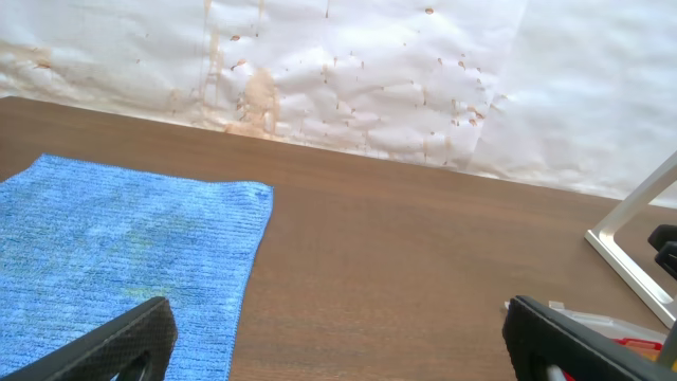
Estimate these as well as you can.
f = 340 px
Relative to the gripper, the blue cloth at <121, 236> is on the left.
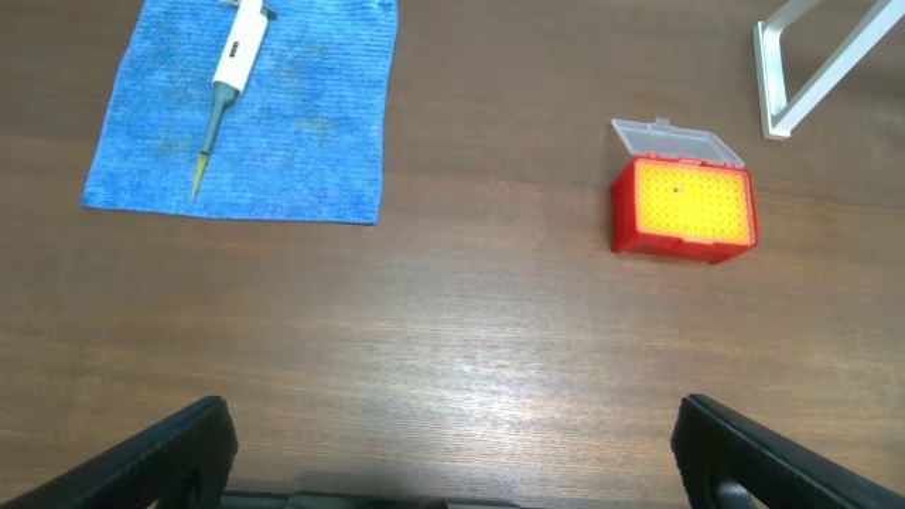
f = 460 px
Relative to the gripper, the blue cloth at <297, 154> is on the left.
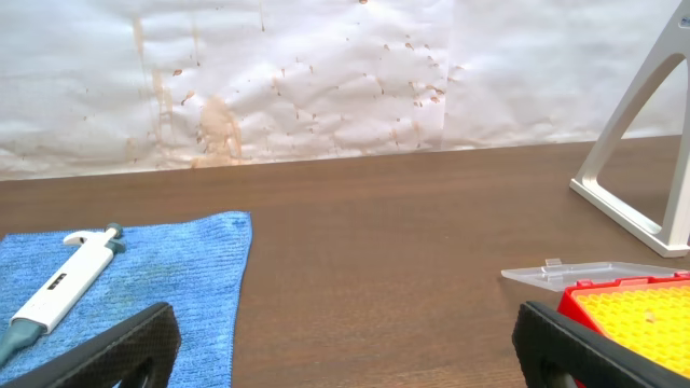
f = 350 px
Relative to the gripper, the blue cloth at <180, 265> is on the left.
